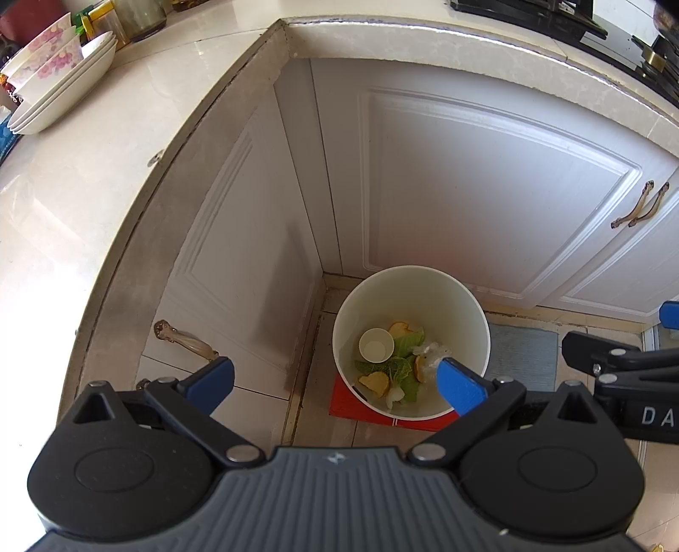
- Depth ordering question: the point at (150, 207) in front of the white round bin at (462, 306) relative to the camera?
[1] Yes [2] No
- [1] Yes
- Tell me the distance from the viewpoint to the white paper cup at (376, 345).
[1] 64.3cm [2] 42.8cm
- [1] 64.3cm
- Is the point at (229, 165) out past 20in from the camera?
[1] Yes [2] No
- [2] No
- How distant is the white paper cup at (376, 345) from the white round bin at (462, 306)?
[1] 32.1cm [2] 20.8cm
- [2] 20.8cm
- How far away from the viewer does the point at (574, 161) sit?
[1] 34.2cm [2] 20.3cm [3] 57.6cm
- [1] 34.2cm
